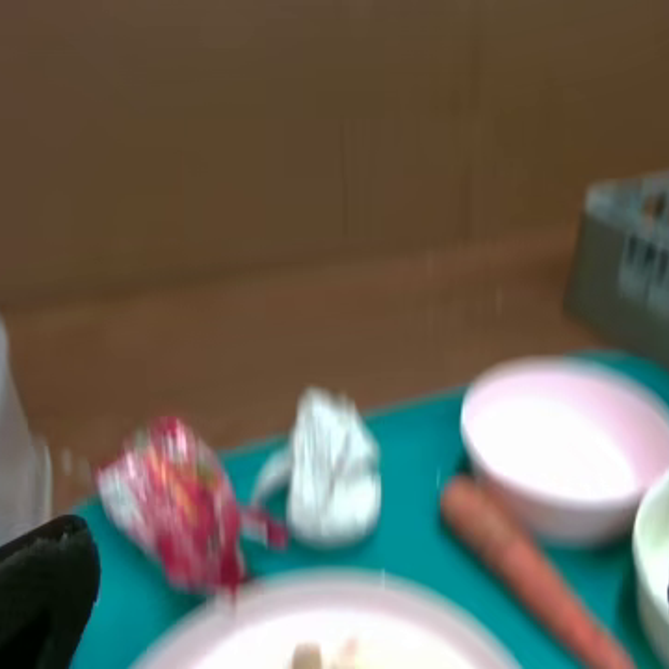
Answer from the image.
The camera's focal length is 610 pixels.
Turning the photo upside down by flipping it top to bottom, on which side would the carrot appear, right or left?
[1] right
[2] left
1

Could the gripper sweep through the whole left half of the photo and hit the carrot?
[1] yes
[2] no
2

